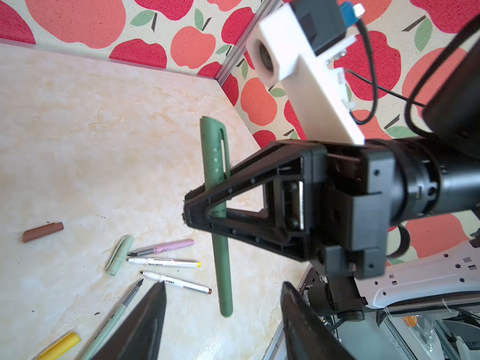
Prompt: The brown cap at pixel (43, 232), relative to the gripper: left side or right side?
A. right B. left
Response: B. left

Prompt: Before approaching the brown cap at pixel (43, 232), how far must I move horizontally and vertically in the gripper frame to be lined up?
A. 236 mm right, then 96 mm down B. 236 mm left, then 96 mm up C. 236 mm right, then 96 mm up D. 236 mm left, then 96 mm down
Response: D. 236 mm left, then 96 mm down

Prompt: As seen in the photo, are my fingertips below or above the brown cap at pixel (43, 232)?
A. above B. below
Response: B. below

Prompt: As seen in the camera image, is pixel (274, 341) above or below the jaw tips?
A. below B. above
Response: A. below

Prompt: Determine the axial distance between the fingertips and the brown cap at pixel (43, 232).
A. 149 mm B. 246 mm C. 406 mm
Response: A. 149 mm

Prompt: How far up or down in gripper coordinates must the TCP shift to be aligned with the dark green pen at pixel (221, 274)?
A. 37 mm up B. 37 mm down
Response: B. 37 mm down

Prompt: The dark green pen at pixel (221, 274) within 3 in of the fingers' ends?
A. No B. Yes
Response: B. Yes

